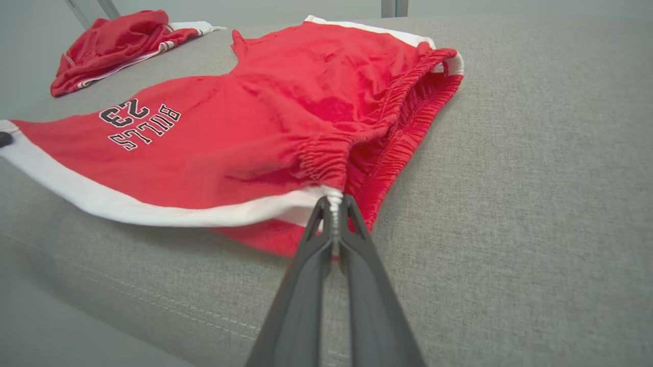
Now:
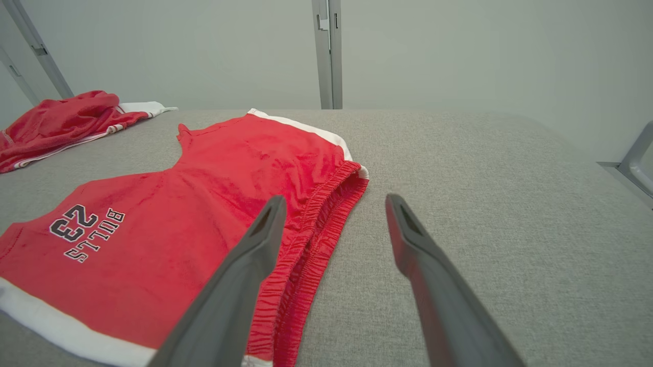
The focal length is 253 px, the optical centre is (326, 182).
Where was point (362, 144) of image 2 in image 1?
[448, 48]
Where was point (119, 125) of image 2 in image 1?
[170, 42]
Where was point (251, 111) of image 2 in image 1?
[308, 18]
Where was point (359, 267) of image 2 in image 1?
[455, 182]
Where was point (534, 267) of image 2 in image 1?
out of view
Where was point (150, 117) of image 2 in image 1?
[200, 35]
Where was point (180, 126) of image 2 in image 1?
[234, 33]
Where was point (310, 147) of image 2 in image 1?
[384, 48]
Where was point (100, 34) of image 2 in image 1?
out of view
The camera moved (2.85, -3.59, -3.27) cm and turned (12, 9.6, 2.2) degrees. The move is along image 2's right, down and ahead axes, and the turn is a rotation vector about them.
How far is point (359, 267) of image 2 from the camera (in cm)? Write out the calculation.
Same point in image 1: (455, 182)
Lens distortion: small
Without the rotation = (455, 182) rotated by (-12, -9.6, -2.2) degrees = (408, 230)
Shift in x = 408 - 359 = 49 px
Pixels from centre = 408 - 326 = 82 px
Depth = (focal length × move right - pixels from centre × move ahead) / shift = (253 × 2.85 - 82 × (-3.27)) / 49 = (721.05 - (-268.14)) / 49 = 989.19 / 49 = 20.2 cm
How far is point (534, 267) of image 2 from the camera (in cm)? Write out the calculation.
Same point in image 1: out of view, so can't triangulate
Depth by eye ≈ 19.3 cm
